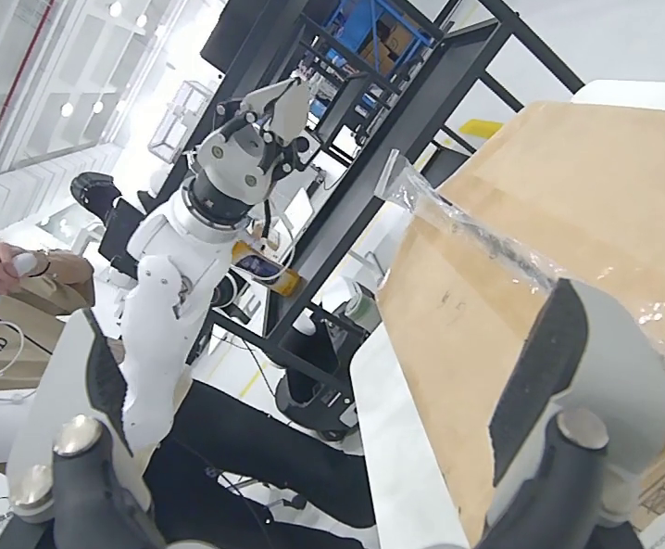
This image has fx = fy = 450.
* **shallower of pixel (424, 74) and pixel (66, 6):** pixel (424, 74)
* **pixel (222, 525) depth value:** 95.1 cm
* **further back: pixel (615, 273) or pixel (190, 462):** pixel (190, 462)
